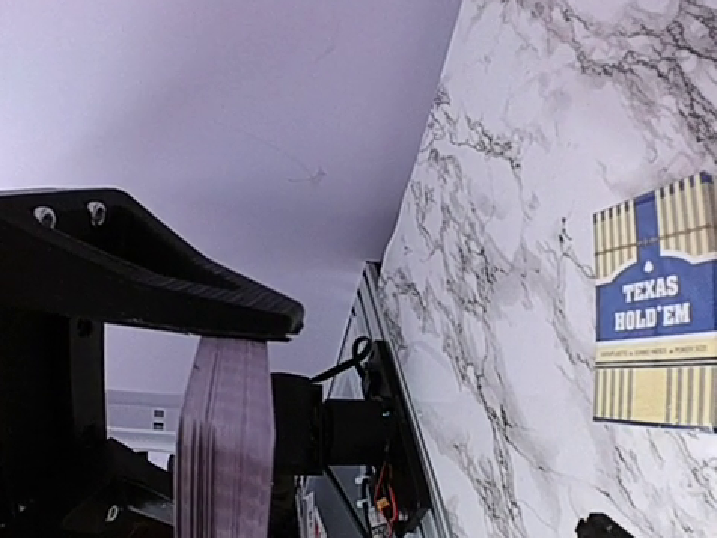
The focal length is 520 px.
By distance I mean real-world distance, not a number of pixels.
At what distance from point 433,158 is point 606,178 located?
0.771 feet

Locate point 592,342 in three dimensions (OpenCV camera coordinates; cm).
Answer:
(11.3, 3.5, 23.1)

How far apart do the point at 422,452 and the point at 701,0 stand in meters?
0.37

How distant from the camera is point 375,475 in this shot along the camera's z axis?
18.53 inches

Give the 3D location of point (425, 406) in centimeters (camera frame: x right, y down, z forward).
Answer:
(5.5, 11.2, 41.2)

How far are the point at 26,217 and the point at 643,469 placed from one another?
0.756 feet

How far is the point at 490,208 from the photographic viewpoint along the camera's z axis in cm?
34.7

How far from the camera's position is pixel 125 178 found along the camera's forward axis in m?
0.52

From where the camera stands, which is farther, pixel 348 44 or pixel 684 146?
pixel 348 44

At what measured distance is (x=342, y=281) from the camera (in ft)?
2.12

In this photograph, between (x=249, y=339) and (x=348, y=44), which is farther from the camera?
(x=348, y=44)

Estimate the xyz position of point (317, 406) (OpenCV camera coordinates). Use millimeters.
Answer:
(-37, 120, 444)

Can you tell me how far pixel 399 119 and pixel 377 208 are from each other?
11.0 centimetres

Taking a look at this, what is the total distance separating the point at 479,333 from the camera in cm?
34.1

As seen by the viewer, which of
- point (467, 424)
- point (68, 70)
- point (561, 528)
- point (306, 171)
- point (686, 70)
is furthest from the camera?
point (306, 171)

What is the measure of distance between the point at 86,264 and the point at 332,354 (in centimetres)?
64.4

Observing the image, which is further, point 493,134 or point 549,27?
point 493,134

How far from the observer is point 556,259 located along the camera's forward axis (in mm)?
267

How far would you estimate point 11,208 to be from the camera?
9.5cm

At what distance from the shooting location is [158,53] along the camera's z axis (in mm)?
448

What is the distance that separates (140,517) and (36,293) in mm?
94

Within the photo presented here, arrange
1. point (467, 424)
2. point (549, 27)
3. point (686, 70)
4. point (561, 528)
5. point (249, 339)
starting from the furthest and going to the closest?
point (467, 424) → point (549, 27) → point (561, 528) → point (686, 70) → point (249, 339)

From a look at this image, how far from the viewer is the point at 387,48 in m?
0.47
